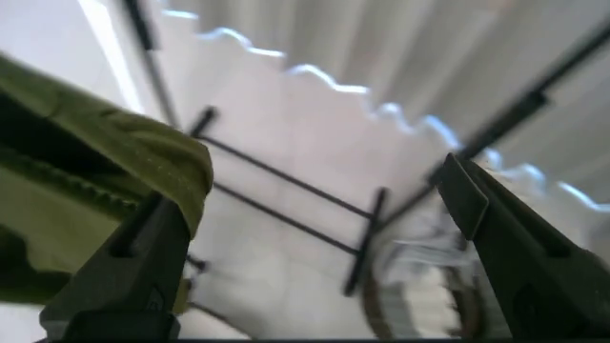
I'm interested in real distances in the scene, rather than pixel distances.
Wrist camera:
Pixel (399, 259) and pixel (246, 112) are 862 millimeters apart.
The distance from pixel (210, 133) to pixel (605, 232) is 1569 millimeters.
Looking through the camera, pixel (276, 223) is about 1041 millimeters away.
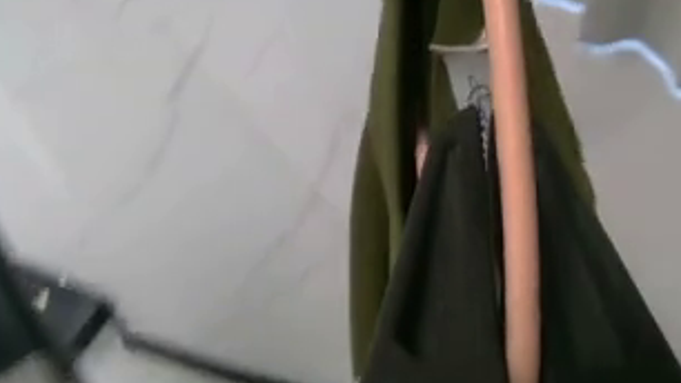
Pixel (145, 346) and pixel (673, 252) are 927 millimeters apart.
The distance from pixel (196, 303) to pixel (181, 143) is 374 millimeters.
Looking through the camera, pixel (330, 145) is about 1466 millimeters away.
